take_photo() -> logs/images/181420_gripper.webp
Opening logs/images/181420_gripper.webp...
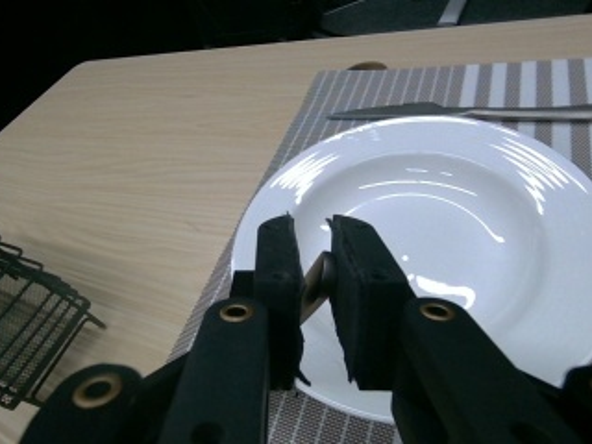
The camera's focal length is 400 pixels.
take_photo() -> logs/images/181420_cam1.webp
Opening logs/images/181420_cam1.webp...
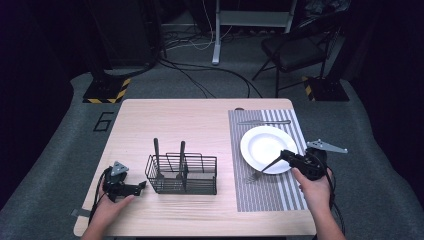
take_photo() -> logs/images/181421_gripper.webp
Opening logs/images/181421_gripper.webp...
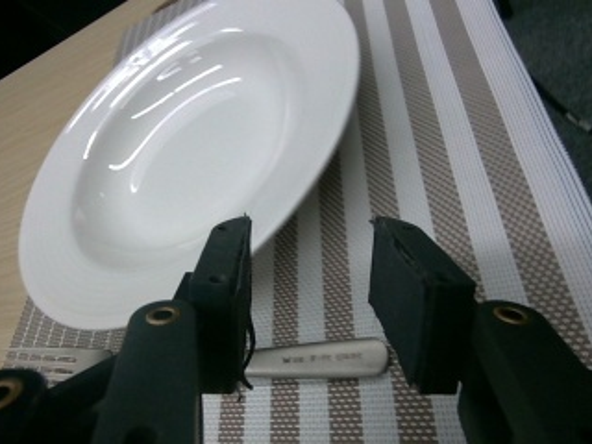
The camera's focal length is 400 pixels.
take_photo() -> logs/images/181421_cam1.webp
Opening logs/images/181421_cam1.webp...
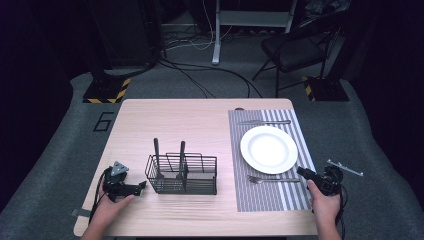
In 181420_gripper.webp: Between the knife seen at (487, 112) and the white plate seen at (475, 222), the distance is 11 centimeters.
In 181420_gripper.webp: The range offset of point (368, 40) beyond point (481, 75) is 10 centimeters.
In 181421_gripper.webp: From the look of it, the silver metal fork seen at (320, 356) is 14 centimeters from the camera.
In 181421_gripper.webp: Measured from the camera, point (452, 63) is 19 centimeters away.
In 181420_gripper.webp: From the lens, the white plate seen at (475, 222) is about 27 centimeters away.
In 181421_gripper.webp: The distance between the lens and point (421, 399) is 13 centimeters.
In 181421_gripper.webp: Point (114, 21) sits 45 centimeters from the camera.
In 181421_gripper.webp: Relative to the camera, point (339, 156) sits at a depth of 19 centimeters.
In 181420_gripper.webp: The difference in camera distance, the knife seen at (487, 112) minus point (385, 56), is -11 centimeters.
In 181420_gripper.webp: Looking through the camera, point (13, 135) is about 57 centimeters away.
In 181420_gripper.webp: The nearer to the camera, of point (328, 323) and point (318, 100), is point (328, 323).
